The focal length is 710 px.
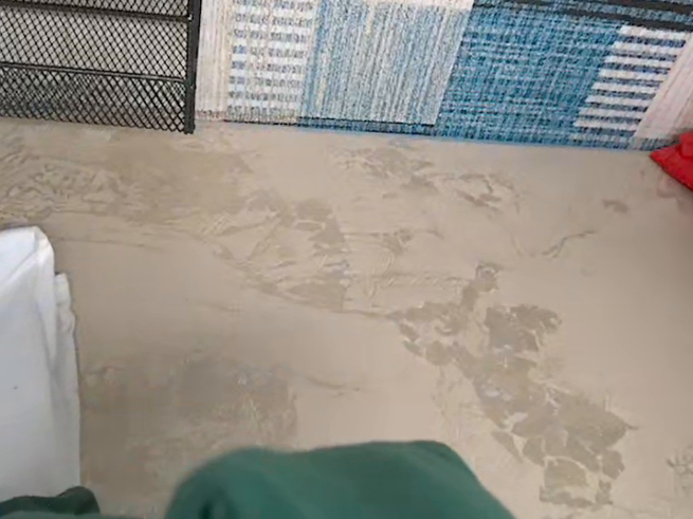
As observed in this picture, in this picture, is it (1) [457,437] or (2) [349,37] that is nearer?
(1) [457,437]

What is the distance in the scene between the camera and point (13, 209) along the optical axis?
50.1 cm

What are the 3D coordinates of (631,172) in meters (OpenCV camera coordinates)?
(0.264, -0.078, 0.672)

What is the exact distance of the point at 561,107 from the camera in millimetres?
682

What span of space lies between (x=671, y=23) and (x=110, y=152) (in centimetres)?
49.5

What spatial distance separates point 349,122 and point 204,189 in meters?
0.17

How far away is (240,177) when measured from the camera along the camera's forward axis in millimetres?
567

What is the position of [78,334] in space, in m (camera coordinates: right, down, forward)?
(-0.173, 0.044, 0.451)

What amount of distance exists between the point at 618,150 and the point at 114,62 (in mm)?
494

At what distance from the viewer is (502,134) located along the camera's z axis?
69.4 centimetres

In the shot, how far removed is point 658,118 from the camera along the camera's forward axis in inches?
27.90

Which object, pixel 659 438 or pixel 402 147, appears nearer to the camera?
pixel 659 438

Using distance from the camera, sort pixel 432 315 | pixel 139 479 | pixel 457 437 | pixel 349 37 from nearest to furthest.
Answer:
pixel 139 479
pixel 457 437
pixel 432 315
pixel 349 37

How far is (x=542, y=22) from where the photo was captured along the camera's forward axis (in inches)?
24.10

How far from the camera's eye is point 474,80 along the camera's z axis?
0.65 meters

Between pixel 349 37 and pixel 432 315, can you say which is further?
pixel 349 37

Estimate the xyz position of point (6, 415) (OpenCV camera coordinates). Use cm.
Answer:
(-17.8, 7.5, 36.6)

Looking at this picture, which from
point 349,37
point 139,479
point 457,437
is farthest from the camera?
point 349,37

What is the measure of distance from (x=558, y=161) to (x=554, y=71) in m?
0.08

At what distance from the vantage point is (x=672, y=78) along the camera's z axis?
0.68 metres

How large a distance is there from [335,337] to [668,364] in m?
0.25

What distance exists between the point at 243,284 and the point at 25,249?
0.14 metres

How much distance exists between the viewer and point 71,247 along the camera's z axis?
1.613ft
